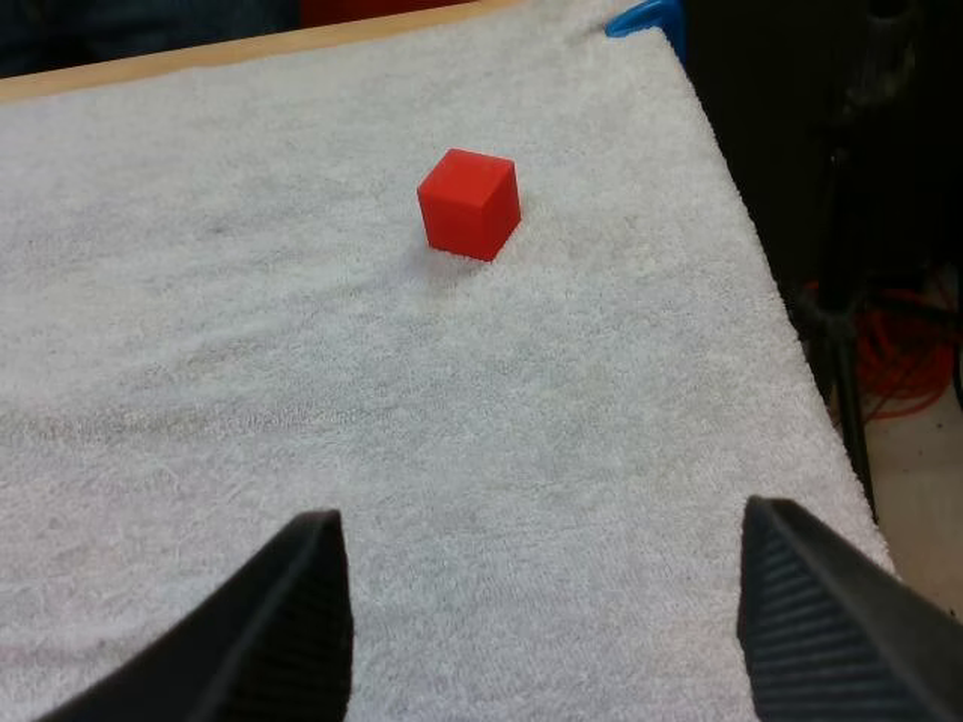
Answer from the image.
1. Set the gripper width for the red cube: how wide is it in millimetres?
Around 61 millimetres across.
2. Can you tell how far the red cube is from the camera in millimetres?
It's 472 millimetres away.
